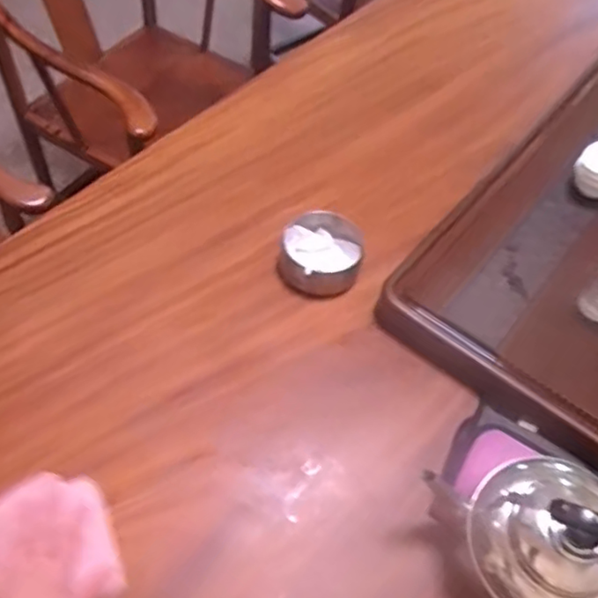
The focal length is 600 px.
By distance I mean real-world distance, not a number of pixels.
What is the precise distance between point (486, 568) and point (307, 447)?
229mm

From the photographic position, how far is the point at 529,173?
958 mm

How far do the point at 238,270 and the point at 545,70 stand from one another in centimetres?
72.4

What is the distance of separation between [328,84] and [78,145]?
60.5 centimetres

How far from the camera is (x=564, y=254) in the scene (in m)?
0.860

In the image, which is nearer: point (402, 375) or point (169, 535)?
point (169, 535)

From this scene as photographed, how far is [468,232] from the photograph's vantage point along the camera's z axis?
0.869 meters

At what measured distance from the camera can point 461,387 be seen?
773 millimetres

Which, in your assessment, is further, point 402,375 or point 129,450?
point 402,375

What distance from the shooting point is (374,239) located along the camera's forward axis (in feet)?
2.988

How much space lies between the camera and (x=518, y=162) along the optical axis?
3.216ft

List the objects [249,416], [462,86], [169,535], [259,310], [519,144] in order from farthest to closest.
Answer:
1. [462,86]
2. [519,144]
3. [259,310]
4. [249,416]
5. [169,535]

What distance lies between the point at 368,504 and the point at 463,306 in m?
0.290

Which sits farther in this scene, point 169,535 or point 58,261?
point 58,261

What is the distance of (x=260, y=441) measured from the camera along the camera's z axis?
70.4 centimetres

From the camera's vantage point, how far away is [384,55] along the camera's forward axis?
1188 millimetres

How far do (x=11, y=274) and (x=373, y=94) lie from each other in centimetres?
70.4

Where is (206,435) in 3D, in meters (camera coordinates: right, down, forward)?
(-0.112, 0.164, 0.704)

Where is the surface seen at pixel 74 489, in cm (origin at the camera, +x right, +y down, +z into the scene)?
(-24.8, 21.0, 63.8)

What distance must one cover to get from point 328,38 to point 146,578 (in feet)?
3.318

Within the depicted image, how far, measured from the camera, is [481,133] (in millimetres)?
1059

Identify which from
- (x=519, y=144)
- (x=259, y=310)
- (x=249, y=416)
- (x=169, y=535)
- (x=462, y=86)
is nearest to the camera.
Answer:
(x=169, y=535)

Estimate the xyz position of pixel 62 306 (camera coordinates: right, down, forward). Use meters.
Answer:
(-0.315, 0.012, 0.784)
